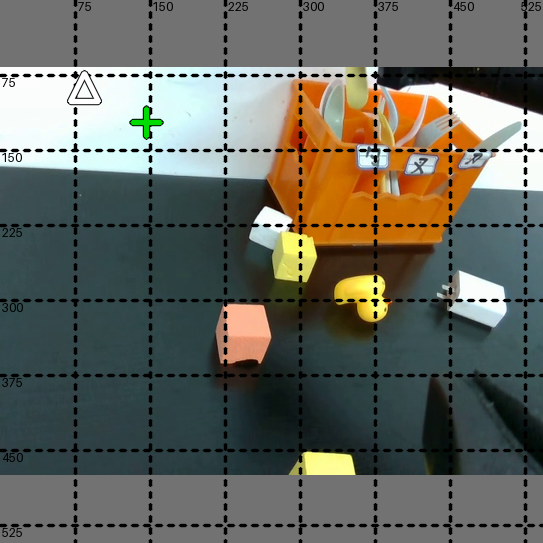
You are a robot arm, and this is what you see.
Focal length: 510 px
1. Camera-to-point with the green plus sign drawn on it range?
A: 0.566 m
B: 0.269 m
A
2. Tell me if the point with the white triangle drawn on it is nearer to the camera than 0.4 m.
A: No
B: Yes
A
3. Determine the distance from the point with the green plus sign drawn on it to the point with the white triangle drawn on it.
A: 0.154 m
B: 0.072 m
B
